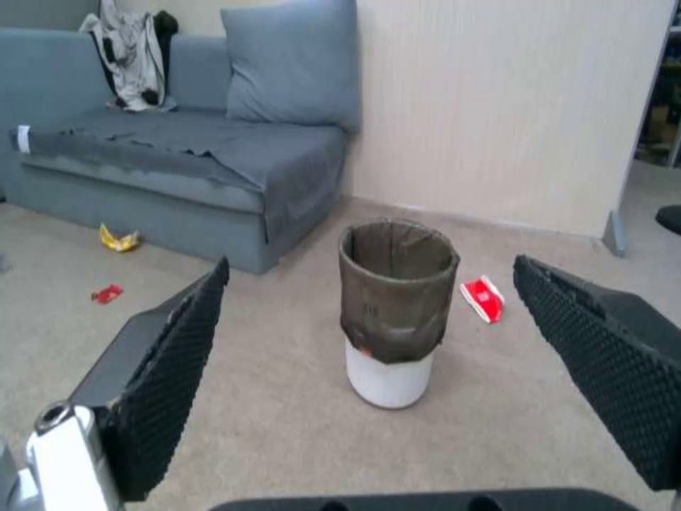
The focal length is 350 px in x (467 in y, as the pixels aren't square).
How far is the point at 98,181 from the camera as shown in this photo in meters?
1.376

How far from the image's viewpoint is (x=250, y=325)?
3.329 feet

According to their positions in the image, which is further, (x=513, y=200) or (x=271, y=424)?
(x=513, y=200)

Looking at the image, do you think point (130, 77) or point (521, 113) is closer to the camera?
point (521, 113)

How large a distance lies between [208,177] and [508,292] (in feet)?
3.470

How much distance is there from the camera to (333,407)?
78.3 centimetres

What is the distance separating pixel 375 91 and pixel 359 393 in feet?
4.086

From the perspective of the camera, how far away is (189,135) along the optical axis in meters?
1.384

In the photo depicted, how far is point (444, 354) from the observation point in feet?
3.059

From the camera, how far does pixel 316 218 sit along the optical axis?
5.096 ft

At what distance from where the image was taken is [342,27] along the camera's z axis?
158.0 centimetres

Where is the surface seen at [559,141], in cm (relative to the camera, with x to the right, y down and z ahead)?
(95.7, -39.0, 151.8)

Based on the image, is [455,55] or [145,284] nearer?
[145,284]

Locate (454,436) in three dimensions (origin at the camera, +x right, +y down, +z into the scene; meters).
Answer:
(0.238, 0.274, 0.728)

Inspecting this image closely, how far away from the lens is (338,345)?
0.957 meters

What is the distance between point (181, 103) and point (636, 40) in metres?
2.094

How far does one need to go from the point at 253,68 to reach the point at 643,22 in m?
1.599

